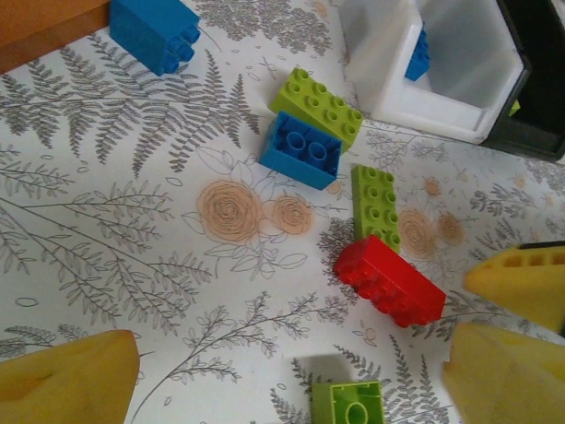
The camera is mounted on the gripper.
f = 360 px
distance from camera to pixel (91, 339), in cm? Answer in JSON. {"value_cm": 8.5}
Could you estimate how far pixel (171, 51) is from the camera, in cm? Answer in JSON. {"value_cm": 20.9}
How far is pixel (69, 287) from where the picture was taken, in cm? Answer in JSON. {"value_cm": 16.5}
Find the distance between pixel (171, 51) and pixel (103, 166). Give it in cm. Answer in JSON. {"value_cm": 7.8}
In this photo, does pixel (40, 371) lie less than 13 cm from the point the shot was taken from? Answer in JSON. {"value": true}
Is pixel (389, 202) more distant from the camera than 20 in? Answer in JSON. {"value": false}
